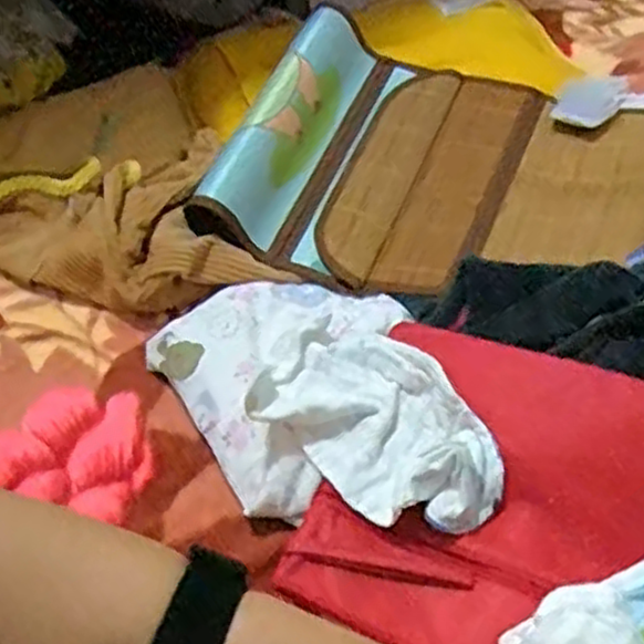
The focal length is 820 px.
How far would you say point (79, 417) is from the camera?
27.49 inches

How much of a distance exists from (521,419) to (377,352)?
0.122m

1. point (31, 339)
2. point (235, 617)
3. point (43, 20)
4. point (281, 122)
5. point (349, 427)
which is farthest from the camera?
point (43, 20)

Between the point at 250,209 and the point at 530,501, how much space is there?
14.21 inches

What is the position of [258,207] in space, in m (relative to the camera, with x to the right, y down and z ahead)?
(-0.062, -0.109, 0.791)

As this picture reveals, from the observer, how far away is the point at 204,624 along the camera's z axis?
262mm

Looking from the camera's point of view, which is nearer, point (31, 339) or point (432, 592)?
point (432, 592)

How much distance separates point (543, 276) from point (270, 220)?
0.259m

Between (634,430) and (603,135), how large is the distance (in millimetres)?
360

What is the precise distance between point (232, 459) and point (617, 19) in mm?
780

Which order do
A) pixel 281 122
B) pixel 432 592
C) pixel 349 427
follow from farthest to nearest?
pixel 281 122
pixel 349 427
pixel 432 592

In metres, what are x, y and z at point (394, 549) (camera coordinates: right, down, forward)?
(0.052, 0.165, 0.597)

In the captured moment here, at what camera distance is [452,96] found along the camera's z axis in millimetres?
912

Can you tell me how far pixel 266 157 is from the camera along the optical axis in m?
0.806

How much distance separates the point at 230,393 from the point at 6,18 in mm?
553

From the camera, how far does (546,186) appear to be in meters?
0.819

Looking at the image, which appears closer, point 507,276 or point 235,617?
point 235,617

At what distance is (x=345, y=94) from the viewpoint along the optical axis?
0.885 m

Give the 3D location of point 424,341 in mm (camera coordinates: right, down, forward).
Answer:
(81, 16, 678)

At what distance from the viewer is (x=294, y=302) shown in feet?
2.491

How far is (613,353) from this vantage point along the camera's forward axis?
635mm

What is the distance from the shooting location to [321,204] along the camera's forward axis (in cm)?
81.7

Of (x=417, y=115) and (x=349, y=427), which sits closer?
(x=349, y=427)
